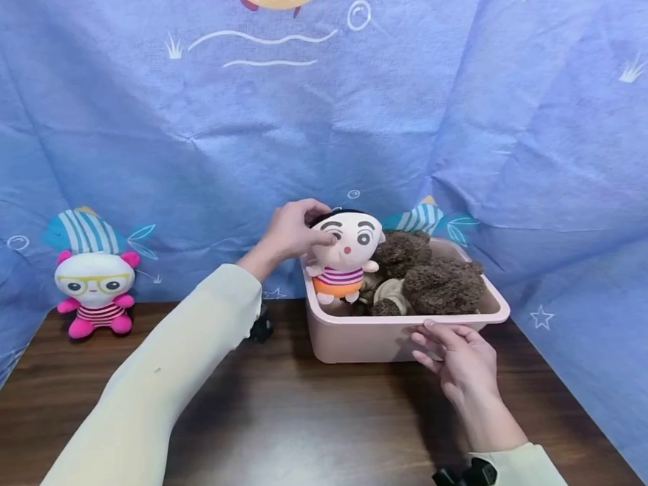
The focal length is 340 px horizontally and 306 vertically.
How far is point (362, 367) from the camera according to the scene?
654 millimetres

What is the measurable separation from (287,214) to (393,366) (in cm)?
39.5

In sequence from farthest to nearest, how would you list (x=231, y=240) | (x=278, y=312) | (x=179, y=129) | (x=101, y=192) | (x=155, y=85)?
(x=278, y=312)
(x=231, y=240)
(x=101, y=192)
(x=179, y=129)
(x=155, y=85)

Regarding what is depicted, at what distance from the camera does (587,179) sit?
47.4cm

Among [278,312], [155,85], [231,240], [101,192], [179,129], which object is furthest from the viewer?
[278,312]

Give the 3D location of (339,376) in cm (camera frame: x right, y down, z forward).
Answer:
(2.6, 26.7, 63.4)

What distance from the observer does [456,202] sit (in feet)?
2.206

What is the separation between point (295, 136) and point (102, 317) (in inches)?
20.59

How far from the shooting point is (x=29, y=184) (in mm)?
484

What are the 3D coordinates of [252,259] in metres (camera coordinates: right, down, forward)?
(-0.091, 0.024, 0.427)

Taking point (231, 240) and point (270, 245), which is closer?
point (270, 245)

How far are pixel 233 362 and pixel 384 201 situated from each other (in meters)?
0.427

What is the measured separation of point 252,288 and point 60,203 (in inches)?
15.88

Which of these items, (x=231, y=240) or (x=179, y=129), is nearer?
(x=179, y=129)

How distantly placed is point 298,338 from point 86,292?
16.28 inches

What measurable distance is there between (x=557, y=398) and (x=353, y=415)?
370mm

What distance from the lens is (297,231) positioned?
1.549 ft

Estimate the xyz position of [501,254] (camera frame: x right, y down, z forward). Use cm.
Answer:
(30.4, 2.2, 65.6)

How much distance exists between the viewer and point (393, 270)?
0.651 metres

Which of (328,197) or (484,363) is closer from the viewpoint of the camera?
(484,363)

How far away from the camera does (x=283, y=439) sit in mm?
529

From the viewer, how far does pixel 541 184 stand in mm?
531

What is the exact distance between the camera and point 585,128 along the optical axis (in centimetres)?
46.1
